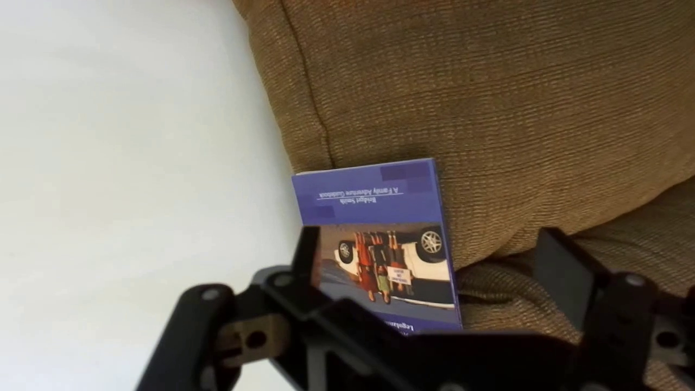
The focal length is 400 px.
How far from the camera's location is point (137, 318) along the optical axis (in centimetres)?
41.4

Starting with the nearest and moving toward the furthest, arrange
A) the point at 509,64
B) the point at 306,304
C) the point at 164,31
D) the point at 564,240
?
the point at 306,304, the point at 564,240, the point at 509,64, the point at 164,31

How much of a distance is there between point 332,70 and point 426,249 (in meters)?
0.179

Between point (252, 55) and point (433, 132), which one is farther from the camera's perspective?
point (252, 55)

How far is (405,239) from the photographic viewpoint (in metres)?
0.348

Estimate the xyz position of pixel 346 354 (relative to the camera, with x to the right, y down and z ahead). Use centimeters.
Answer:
(-0.1, 3.3, 8.4)

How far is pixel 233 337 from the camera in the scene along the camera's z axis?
0.110 m

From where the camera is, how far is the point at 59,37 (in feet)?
1.237

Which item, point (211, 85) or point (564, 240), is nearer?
point (564, 240)

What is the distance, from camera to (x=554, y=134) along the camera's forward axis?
1.136 ft

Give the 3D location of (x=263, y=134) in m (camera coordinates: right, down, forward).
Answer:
(-0.104, -0.073, 0.471)

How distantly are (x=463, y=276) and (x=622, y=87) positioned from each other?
8.54 inches

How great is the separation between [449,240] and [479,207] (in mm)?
40

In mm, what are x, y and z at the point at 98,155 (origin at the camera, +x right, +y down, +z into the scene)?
(-248, -41, 392)

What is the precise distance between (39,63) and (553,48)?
45.9 cm

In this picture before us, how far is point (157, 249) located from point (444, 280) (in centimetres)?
29.6

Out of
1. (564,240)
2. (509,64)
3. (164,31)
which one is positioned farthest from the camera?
(164,31)

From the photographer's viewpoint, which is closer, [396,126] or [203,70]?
[396,126]

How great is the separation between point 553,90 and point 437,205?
0.139 m

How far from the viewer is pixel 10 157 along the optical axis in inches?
14.25

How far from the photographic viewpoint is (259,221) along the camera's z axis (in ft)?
1.570

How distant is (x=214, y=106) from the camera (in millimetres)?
442

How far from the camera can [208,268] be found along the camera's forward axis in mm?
449
